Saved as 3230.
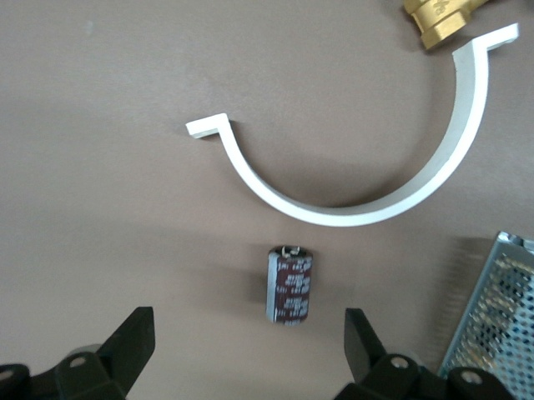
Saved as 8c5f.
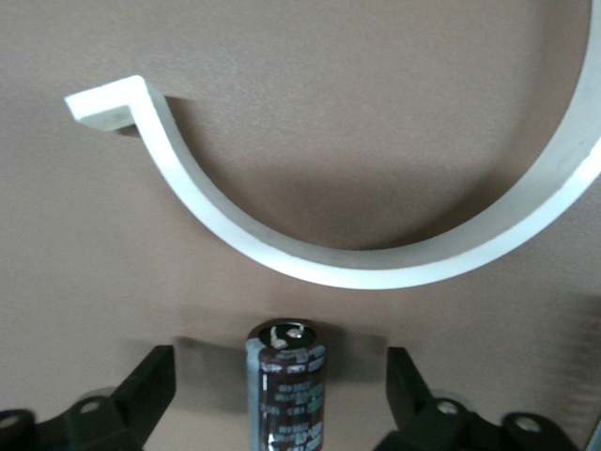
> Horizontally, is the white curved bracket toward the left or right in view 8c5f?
Right
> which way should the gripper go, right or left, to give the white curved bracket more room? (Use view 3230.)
Left
